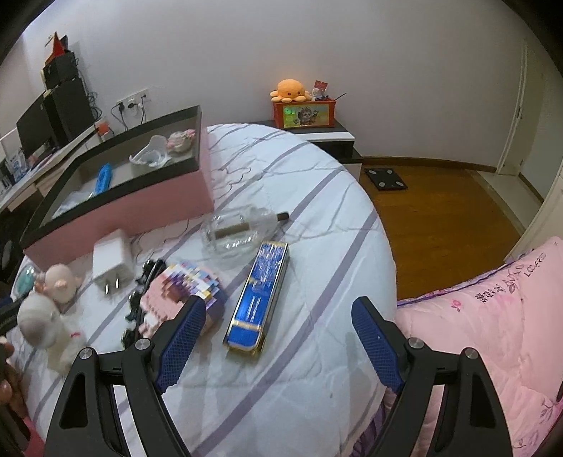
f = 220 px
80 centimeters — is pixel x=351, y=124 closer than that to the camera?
no
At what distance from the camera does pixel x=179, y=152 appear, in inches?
12.0 inches
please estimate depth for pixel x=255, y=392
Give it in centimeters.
9.7 centimeters
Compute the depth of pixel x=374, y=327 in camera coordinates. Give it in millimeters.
82 millimeters
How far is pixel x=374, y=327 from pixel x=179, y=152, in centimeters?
33.9 centimeters
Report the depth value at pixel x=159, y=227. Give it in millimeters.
195 millimeters
